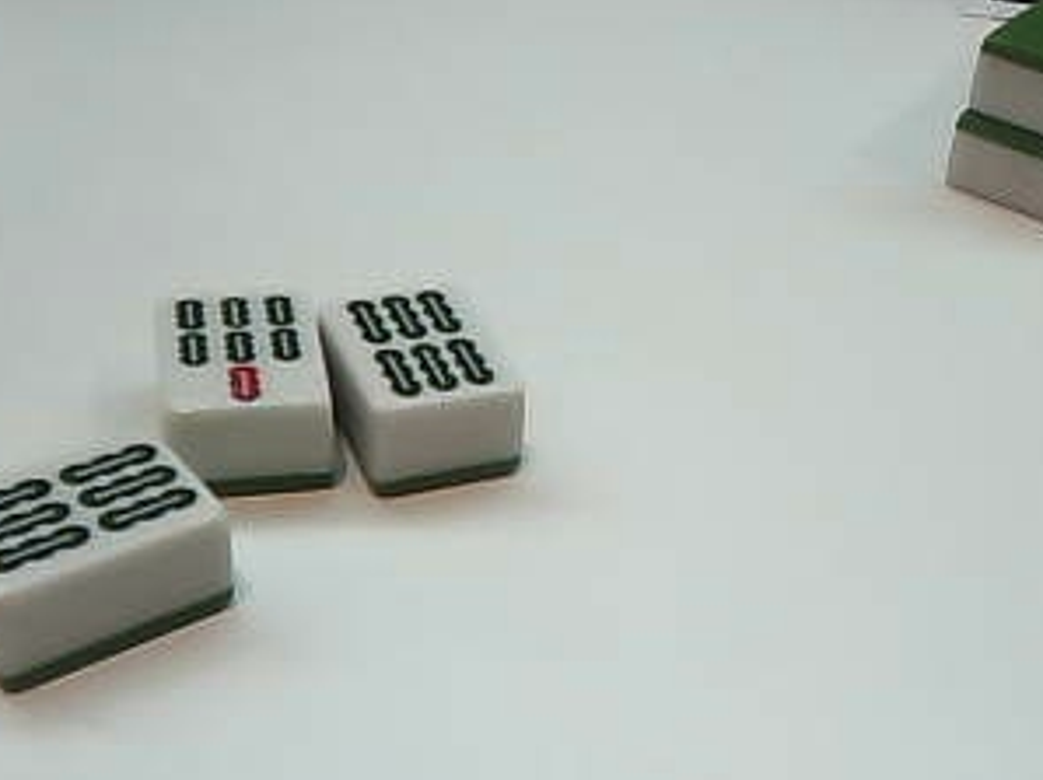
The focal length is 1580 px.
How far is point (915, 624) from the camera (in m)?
0.312
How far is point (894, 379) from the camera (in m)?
0.384
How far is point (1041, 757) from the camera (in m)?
0.286
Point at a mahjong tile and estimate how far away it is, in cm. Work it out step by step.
Location: (71, 561)
Edge pixels: (50, 463), (113, 652)
Size in pixels = sqrt((113 - 50)^2 + (652 - 463)^2) = 199 px
Actual size ≈ 3.7 cm
Depth = focal length * actual size / size in pixels = 1580 * 3.7 / 199 = 29.4 cm
